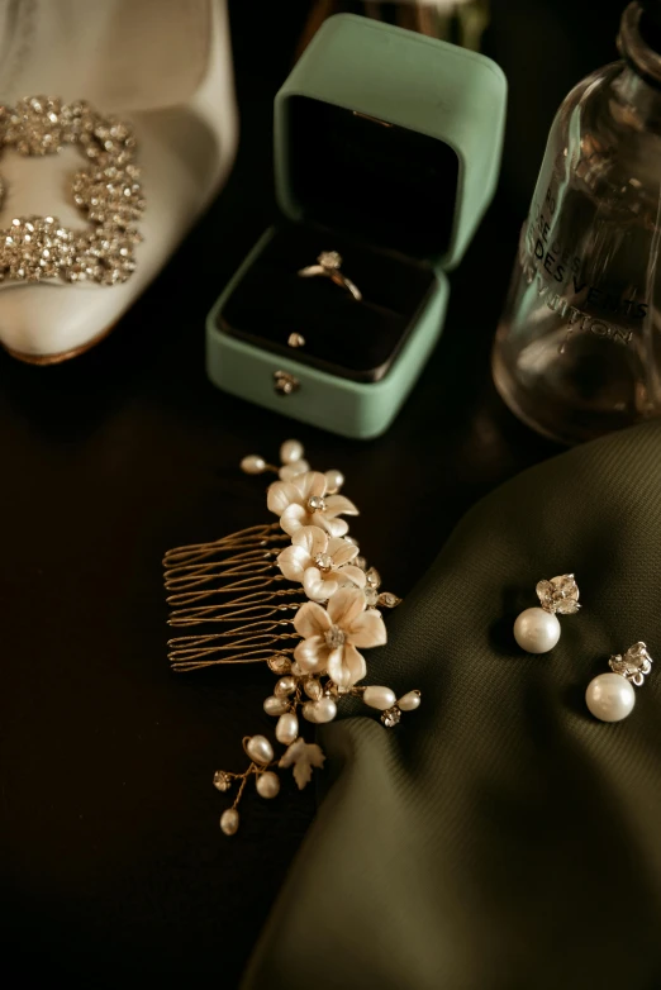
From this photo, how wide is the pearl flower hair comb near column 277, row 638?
Around 6.0 centimeters, I'd say.

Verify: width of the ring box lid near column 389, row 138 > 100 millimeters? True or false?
false

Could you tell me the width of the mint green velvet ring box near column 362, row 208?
I'd put it at 5.4 centimeters.

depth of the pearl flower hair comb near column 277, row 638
The camera is 39.1 centimeters from the pearl flower hair comb near column 277, row 638.

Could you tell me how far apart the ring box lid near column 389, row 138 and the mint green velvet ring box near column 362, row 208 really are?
The distance is about 3.1 centimeters.

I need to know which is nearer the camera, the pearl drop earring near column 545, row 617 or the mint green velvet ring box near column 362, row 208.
Looks like the pearl drop earring.

